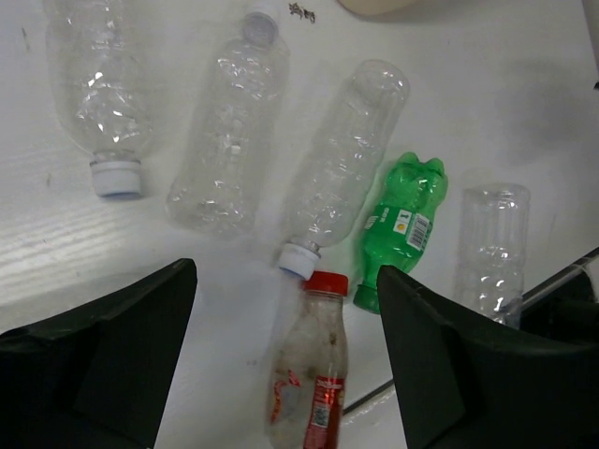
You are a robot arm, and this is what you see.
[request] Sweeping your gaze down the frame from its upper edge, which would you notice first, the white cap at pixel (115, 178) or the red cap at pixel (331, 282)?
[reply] the white cap
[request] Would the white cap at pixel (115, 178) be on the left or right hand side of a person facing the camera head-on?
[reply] right
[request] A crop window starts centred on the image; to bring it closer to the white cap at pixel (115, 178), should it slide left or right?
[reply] left
